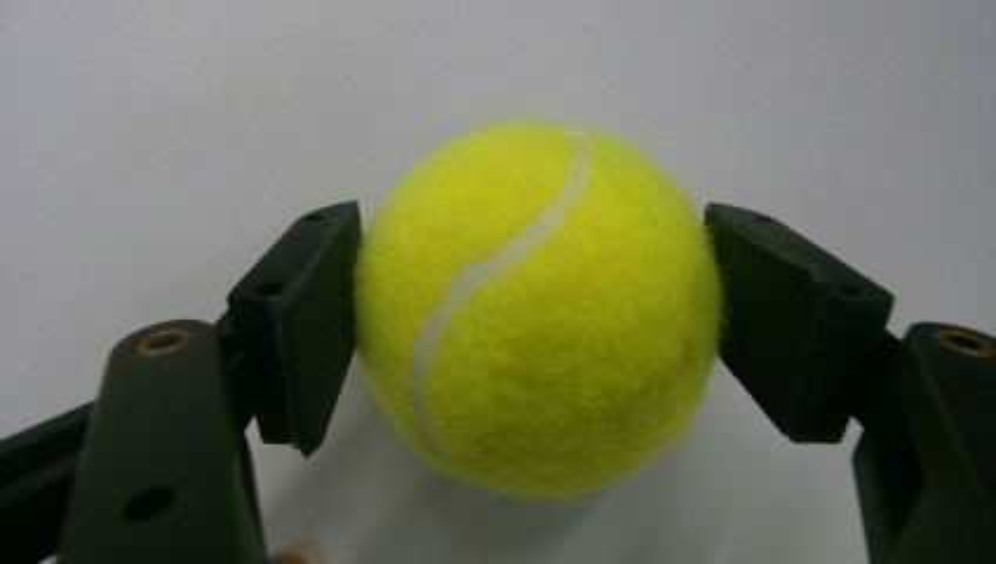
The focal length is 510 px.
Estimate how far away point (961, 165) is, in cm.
17.1
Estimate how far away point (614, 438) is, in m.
0.081
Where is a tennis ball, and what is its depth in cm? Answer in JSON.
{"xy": [536, 280], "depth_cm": 7.5}
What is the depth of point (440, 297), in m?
0.079
